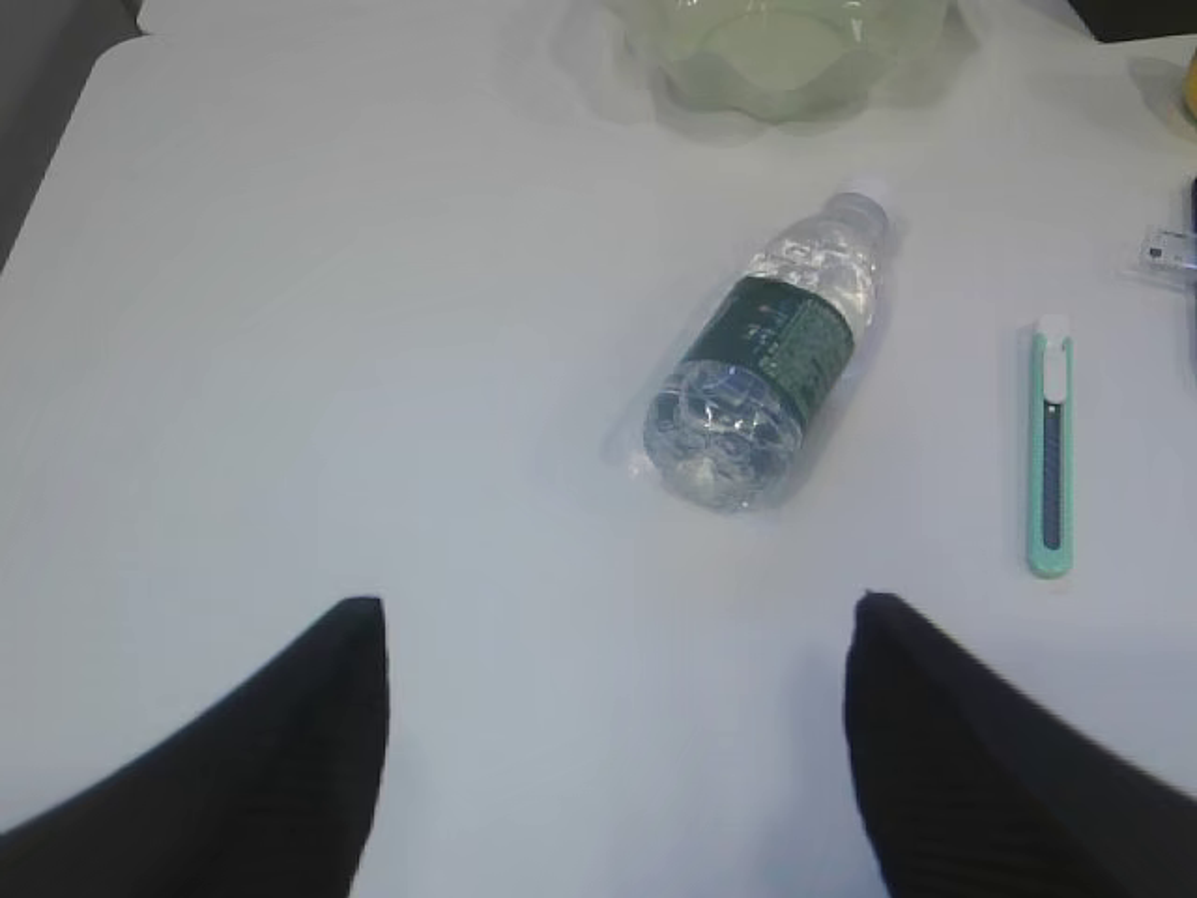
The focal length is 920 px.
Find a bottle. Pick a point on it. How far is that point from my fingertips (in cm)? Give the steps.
Where the fingertips would meet: at (616, 660), depth: about 12.0 cm
Bottle: at (734, 410), depth: about 34.9 cm
Forward = object depth - fingertip depth = 34.9 - 12.0 = 22.9 cm
Right of the fingertips: about 4.9 cm
Down from the fingertips: about -3.5 cm
Distance = sqrt(forward^2 + right^2 + down^2) = sqrt(22.9^2 + 4.9^2 + (-3.5)^2) = 23.7 cm
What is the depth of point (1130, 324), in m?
0.42
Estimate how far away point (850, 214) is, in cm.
42.8
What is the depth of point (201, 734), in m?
0.08
